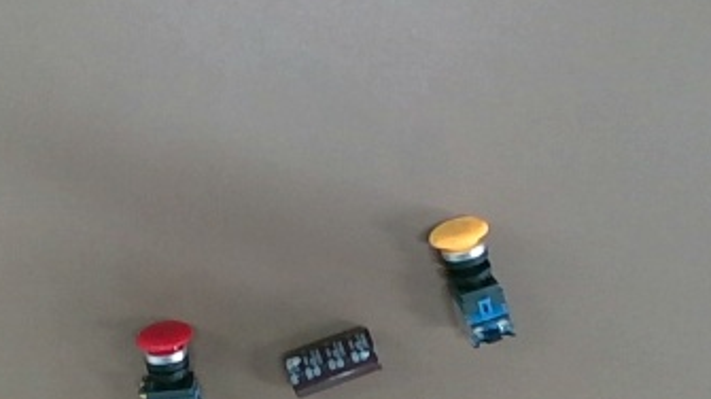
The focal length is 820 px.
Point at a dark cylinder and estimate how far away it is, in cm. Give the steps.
Position in the image: (332, 363)
Opposite edges: (288, 375), (374, 345)
Apparent span = √((374 - 288)² + (375 - 345)²) = 91 px
Actual span ≈ 6.2 cm
Distance from the camera = focal length · actual span / apparent span = 820 · 6.2 / 91 = 55.9 cm
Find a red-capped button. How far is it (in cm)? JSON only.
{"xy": [168, 372], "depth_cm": 55.1}
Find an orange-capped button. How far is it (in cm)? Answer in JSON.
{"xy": [470, 266], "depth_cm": 53.5}
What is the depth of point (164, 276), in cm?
56.9
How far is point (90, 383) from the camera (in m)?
0.576
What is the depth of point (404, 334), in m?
0.571
